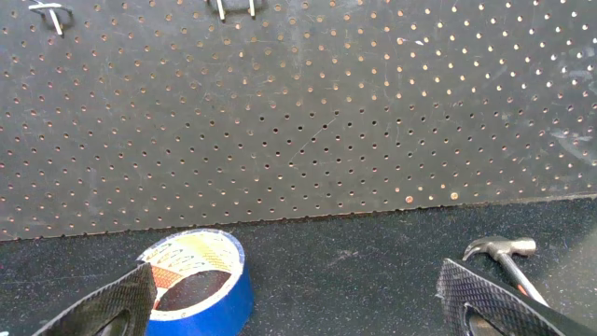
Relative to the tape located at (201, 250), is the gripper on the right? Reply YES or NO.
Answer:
YES.
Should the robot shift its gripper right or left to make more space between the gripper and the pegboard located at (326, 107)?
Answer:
Left.
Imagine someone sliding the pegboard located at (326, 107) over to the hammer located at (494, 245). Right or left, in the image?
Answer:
Right.
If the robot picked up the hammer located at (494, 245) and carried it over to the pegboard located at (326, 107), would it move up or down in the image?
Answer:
Up.
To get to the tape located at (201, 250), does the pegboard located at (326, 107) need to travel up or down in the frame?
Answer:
Down.
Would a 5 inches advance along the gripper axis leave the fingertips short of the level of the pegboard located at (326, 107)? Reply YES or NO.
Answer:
YES.
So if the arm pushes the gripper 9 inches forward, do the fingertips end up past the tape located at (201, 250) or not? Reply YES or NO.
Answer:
YES.
